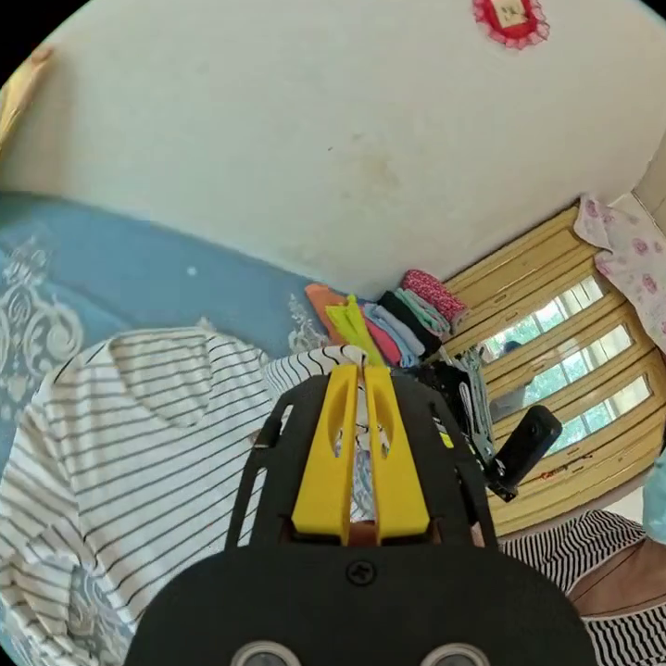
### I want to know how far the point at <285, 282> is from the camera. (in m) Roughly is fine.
1.07

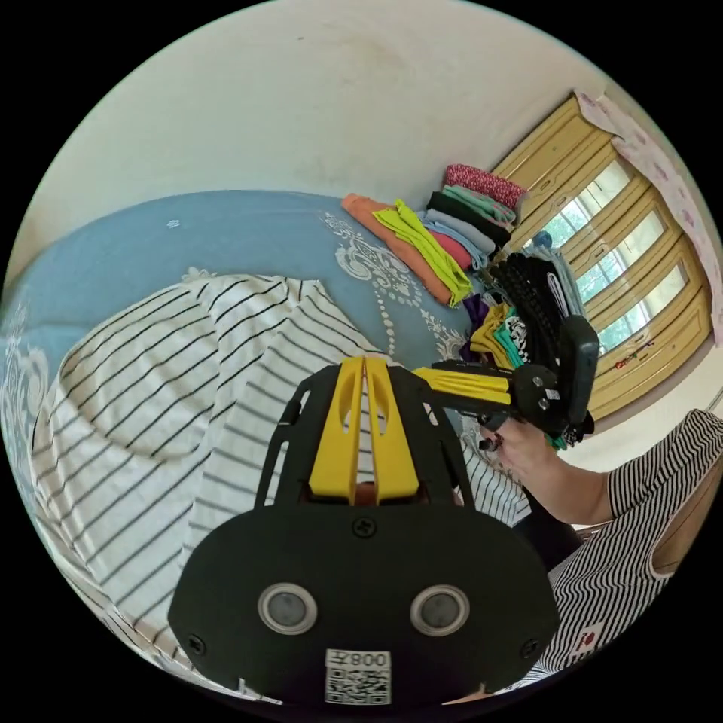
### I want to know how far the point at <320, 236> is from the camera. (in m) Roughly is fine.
0.46

